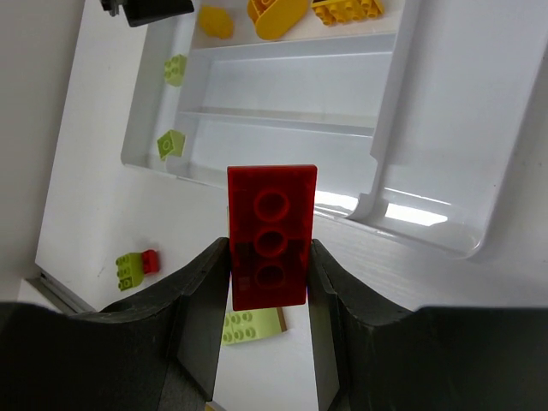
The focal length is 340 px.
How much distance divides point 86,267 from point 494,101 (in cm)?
63.4

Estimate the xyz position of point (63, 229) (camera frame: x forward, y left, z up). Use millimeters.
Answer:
(650, 425, -51)

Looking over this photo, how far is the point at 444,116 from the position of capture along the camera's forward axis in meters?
0.277

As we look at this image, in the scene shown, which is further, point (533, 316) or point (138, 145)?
point (138, 145)

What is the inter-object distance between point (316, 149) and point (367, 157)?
2.18 inches

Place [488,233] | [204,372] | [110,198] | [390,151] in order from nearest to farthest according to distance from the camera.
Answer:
[204,372] → [488,233] → [390,151] → [110,198]

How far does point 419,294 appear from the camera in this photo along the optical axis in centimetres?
27.6

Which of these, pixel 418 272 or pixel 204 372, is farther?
pixel 418 272

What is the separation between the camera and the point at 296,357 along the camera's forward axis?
33.6 centimetres

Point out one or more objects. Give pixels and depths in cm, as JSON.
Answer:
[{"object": "red brick", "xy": [271, 232], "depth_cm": 12.8}]

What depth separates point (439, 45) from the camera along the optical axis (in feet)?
0.929

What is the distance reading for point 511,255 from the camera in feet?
0.797

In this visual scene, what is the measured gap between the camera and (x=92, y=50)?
0.651 metres

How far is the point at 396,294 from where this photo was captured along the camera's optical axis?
28.7 centimetres

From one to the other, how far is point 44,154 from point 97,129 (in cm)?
18.9

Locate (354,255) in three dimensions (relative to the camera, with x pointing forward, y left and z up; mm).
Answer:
(311, -67, -49)

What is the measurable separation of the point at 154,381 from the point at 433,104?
291 millimetres

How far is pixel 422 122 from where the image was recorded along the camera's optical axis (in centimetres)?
28.6
